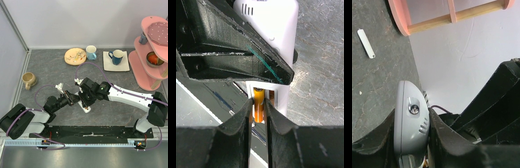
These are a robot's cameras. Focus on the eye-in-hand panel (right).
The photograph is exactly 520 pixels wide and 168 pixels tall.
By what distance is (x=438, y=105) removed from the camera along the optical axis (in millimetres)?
853

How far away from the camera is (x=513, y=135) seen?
0.432 feet

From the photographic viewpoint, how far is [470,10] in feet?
1.917

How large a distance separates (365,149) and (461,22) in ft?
2.385

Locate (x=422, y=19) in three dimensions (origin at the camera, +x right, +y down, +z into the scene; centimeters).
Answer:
(-5.6, -26.5, 72.8)

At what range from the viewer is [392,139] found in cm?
9.1

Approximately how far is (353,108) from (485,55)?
61.7 cm

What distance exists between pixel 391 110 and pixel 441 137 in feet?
1.146

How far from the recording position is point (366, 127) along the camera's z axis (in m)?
0.296

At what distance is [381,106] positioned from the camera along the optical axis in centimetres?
36.9

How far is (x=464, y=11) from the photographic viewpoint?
58.7 centimetres

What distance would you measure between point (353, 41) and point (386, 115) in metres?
0.170

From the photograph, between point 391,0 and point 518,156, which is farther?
point 391,0

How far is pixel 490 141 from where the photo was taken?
14.2 cm

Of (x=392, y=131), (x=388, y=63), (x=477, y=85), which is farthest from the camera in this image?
(x=477, y=85)

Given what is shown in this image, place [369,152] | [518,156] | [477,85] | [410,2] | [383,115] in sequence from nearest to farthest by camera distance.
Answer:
[518,156] → [369,152] → [383,115] → [410,2] → [477,85]

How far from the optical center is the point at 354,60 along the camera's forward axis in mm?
303

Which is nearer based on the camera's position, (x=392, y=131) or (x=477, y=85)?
(x=392, y=131)

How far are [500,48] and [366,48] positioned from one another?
577 mm

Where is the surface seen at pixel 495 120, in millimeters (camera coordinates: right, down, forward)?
(55, 35, 170)

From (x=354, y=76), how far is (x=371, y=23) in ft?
0.552

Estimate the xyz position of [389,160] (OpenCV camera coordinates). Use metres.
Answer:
(-0.022, 0.036, 0.079)

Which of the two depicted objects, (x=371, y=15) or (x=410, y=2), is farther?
(x=410, y=2)
